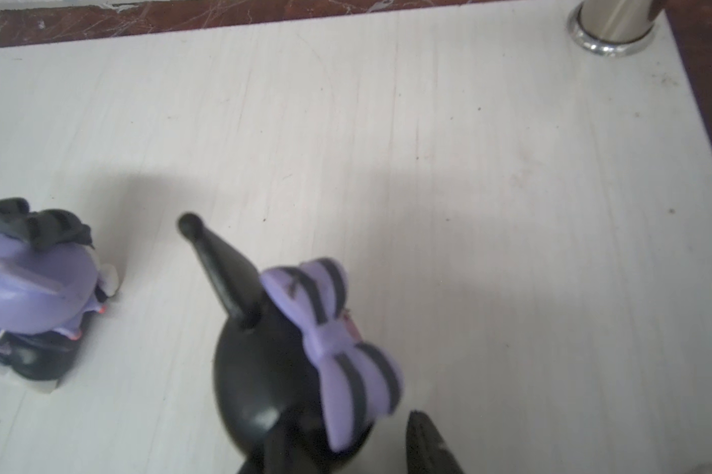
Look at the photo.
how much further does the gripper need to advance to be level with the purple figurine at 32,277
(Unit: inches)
0.8 inches
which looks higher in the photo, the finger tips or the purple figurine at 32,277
The purple figurine at 32,277
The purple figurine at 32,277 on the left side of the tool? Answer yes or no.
Yes
